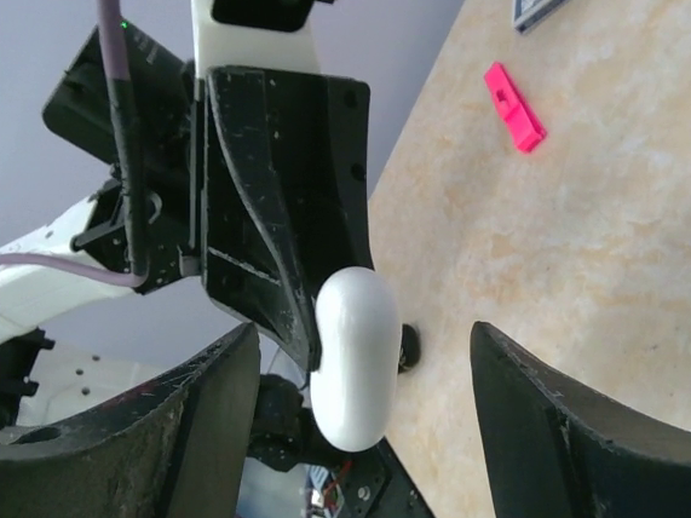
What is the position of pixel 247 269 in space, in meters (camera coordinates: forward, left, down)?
(0.224, 0.041, 0.004)

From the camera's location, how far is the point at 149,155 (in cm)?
29.7

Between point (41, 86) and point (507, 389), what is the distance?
73.7cm

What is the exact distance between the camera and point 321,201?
237 mm

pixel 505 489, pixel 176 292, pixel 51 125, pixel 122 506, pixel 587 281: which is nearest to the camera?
pixel 122 506

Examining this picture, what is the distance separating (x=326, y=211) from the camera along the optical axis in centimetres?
23.2

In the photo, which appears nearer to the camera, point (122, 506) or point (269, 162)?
point (122, 506)

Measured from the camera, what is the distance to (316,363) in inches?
7.34

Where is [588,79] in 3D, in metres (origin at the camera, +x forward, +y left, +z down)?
(0.479, -0.230, -0.170)

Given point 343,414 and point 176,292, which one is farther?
point 176,292

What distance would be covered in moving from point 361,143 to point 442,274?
0.368 m

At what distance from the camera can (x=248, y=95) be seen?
0.212 meters

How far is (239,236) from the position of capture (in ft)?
0.770

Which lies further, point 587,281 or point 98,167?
point 98,167

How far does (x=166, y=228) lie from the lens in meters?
0.316

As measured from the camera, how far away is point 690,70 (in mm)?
385

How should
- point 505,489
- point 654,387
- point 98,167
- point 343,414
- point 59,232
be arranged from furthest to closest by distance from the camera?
point 98,167, point 59,232, point 654,387, point 343,414, point 505,489

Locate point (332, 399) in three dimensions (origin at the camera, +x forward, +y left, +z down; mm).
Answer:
(183, 4, 49)

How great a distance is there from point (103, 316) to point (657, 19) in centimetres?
77.9

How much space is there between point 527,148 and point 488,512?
1.111 ft

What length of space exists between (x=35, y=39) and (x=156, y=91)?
0.502 metres

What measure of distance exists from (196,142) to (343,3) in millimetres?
606

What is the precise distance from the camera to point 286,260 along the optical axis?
0.647ft
